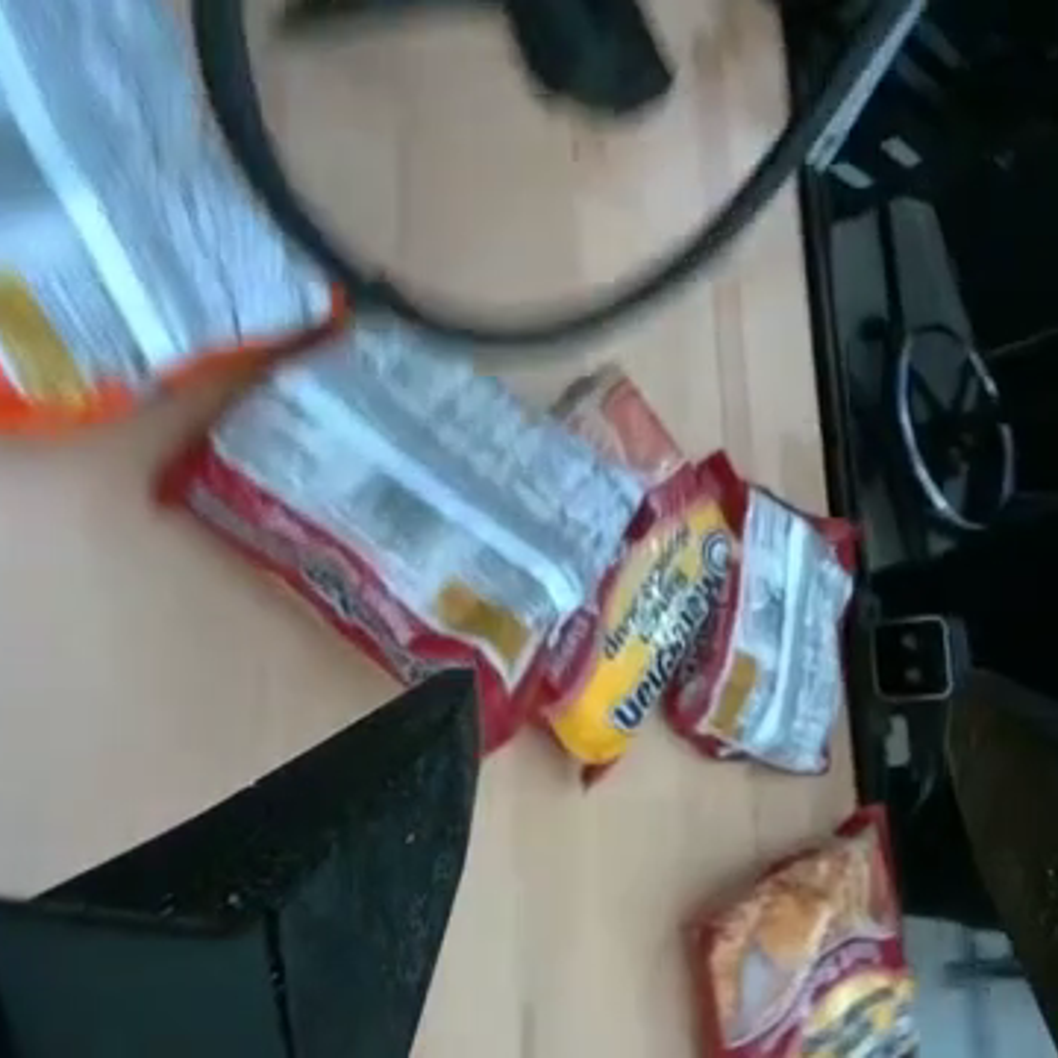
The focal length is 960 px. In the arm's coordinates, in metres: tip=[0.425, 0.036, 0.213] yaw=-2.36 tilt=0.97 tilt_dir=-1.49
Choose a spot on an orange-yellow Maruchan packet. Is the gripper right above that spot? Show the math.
Orange-yellow Maruchan packet: pixel (4, 119)
Spot straight below the gripper: (107, 803)
Offset right in the image ~ -0.066 m
Offset up in the image ~ 0.164 m
Image right, in the arm's axes = (cos(yaw), sin(yaw)) = (cos(-2.36), sin(-2.36)) = (-0.710, -0.704)
Image up, in the arm's axes = (-sin(yaw), cos(yaw)) = (0.704, -0.710)
Move = offset right * image right + offset up * image up = -0.066 * (-0.710, -0.704) + 0.164 * (0.704, -0.710) = (0.162, -0.070) m
Goal = tip + move = (0.425, 0.036) + (0.162, -0.070) = (0.587, -0.034) m
Distance to move = sqrt(0.162**2 + (-0.070)**2) = 0.176 m
Lined up (within 0.02 m)? 0.176 >= 0.02, so no
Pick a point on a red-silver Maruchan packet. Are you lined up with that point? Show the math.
Red-silver Maruchan packet: pixel (415, 498)
Spot straight below the gripper: (107, 803)
Offset right in the image ~ 0.064 m
Offset up in the image ~ 0.096 m
Image right, in the arm's axes = (cos(yaw), sin(yaw)) = (cos(-2.36), sin(-2.36)) = (-0.710, -0.704)
Image up, in the arm's axes = (-sin(yaw), cos(yaw)) = (0.704, -0.710)
Move = offset right * image right + offset up * image up = 0.064 * (-0.710, -0.704) + 0.096 * (0.704, -0.710) = (0.022, -0.113) m
Goal = tip + move = (0.425, 0.036) + (0.022, -0.113) = (0.447, -0.077) m
Distance to move = sqrt(0.022**2 + (-0.113)**2) = 0.115 m
Lined up (within 0.02 m)? 0.115 >= 0.02, so no
